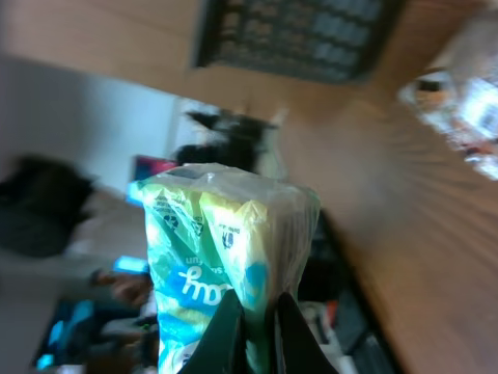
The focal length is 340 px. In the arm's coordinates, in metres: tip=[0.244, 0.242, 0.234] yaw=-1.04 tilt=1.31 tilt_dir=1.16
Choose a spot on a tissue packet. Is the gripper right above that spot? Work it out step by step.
Tissue packet: pixel (232, 218)
Spot straight below the gripper: right of the image
Offset right in the image ~ 0.018 m (measured parallel to the ground, though from here the point appears left of the landing spot)
Offset up in the image ~ 0.019 m
Image right, in the arm's axes = (cos(yaw), sin(yaw)) = (cos(-1.04), sin(-1.04)) = (0.506, -0.862)
Image up, in the arm's axes = (-sin(yaw), cos(yaw)) = (0.862, 0.506)
Move = offset right * image right + offset up * image up = 0.018 * (0.506, -0.862) + 0.019 * (0.862, 0.506) = (0.025, -0.006) m
Target = tip + move = (0.244, 0.242) + (0.025, -0.006) = (0.269, 0.236) m
Length of the move = sqrt(0.025**2 + (-0.006)**2) = 0.026 m
Lined up (within 0.02 m)? 0.026 >= 0.02, so no
